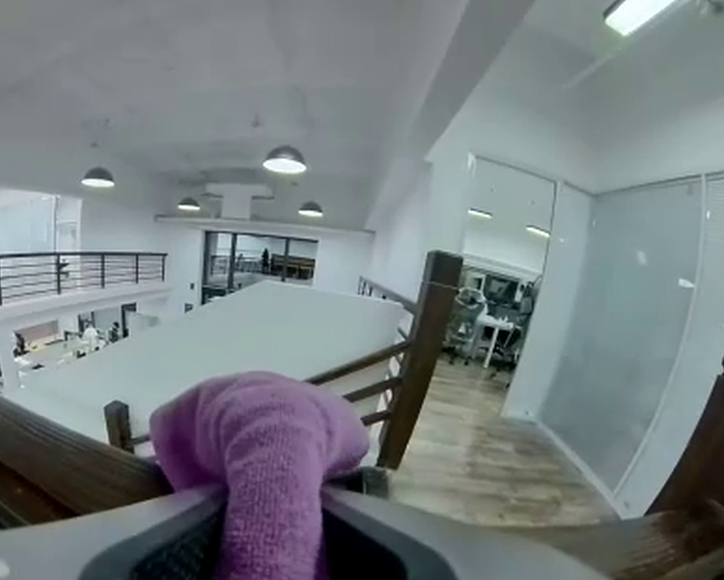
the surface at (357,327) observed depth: 61.6 in
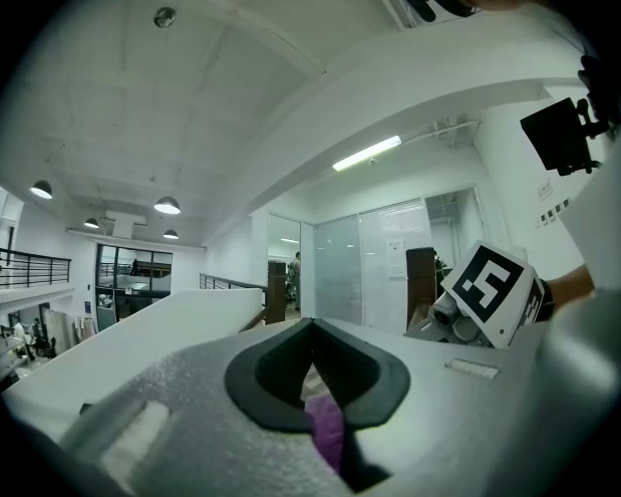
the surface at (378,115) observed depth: 30.6 in
